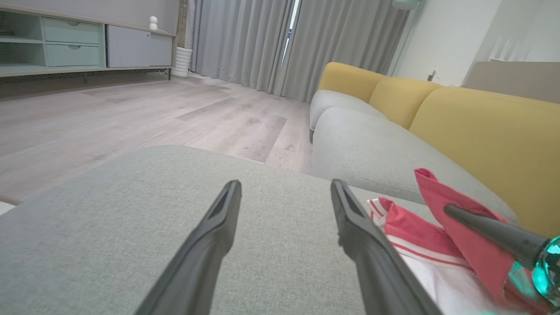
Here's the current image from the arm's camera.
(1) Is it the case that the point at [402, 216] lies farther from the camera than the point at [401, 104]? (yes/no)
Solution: No.
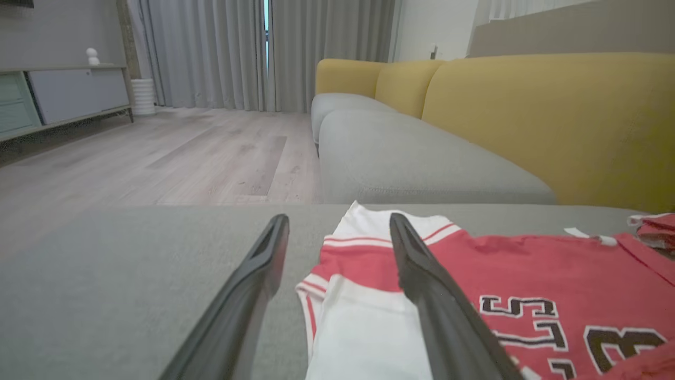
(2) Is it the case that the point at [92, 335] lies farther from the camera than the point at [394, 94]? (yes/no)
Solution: No.
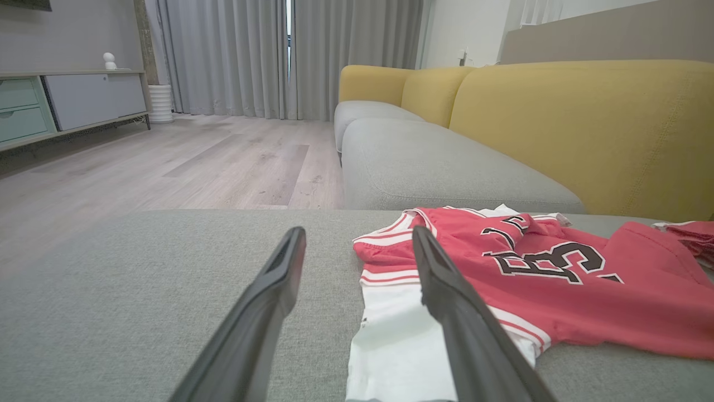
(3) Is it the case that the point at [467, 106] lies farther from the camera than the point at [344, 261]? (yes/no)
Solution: Yes.
